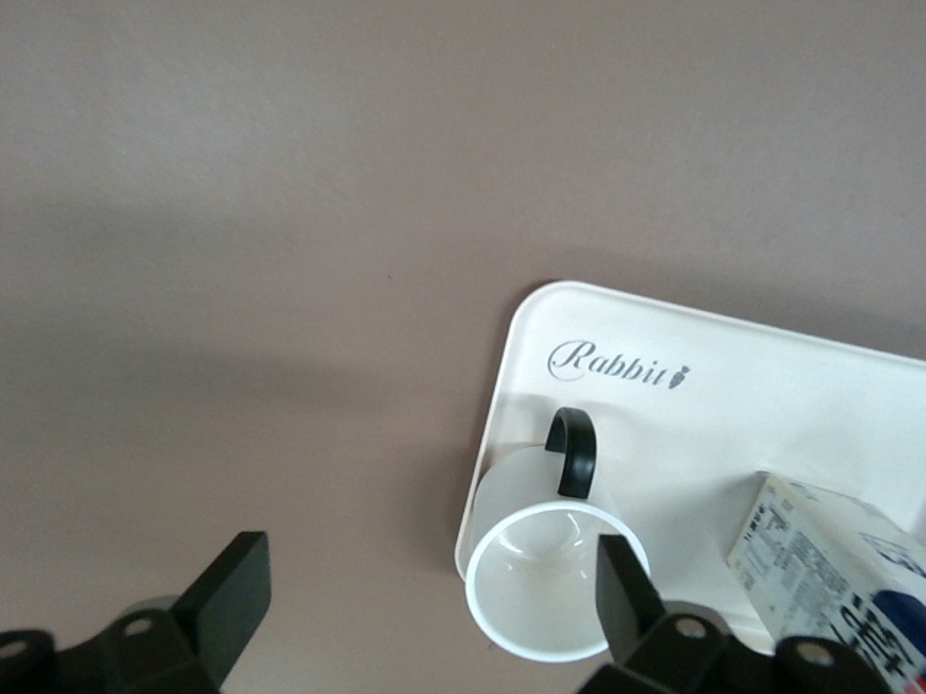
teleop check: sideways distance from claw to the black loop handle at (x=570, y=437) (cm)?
Right by 6.4 centimeters

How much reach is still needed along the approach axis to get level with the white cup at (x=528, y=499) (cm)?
Approximately 12.4 centimeters

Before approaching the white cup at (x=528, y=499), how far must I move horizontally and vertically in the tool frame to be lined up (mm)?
Right by 42 millimeters, then down by 24 millimeters

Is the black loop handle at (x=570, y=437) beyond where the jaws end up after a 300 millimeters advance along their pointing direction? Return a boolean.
False

